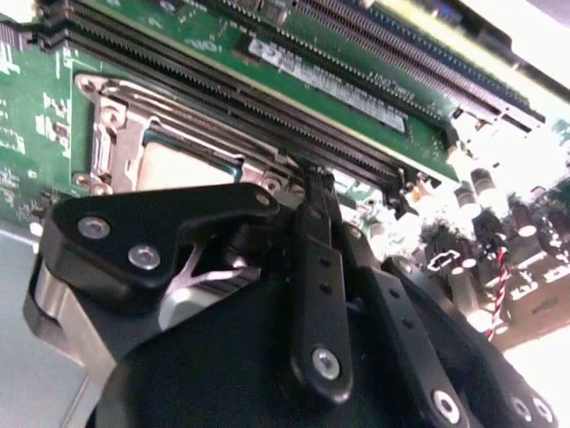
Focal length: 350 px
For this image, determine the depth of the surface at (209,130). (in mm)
140
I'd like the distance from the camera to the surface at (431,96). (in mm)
121
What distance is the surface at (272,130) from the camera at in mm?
133
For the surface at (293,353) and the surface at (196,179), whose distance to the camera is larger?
surface at (196,179)
